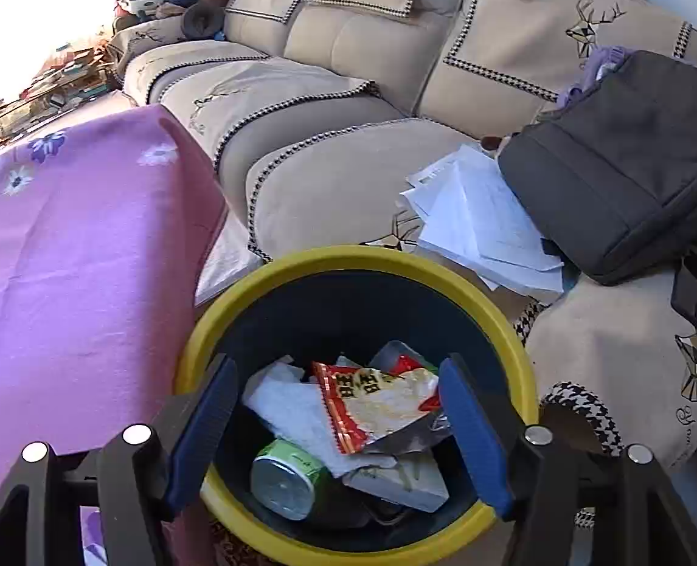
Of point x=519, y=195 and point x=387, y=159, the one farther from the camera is point x=387, y=159.
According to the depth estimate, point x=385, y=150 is 30.1 inches from the camera.
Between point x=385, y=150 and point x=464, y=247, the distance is 15.4 inches.
